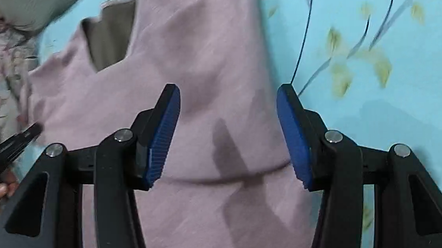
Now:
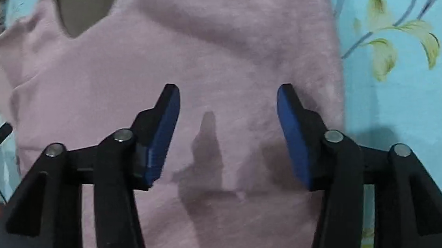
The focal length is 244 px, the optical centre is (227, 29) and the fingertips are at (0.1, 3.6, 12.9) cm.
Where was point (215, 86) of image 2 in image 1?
[212, 109]
